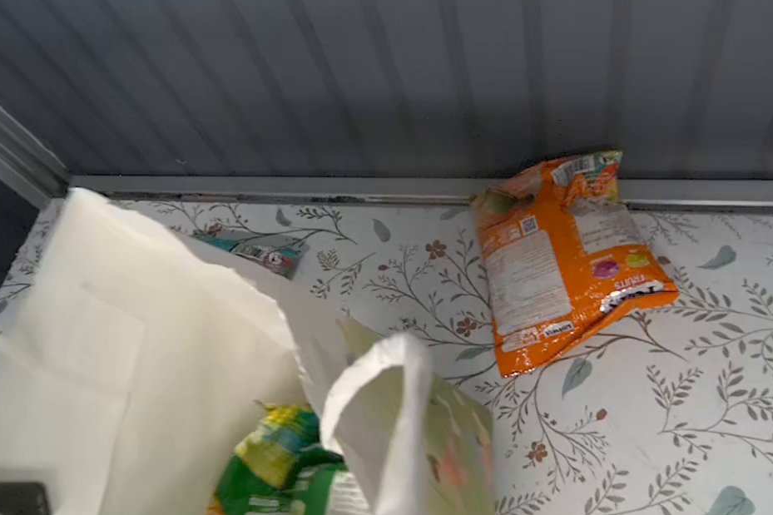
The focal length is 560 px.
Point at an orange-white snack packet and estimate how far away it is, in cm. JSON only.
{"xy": [573, 271], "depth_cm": 40.6}
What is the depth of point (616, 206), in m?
0.41
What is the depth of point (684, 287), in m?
0.42
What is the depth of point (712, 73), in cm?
38.3
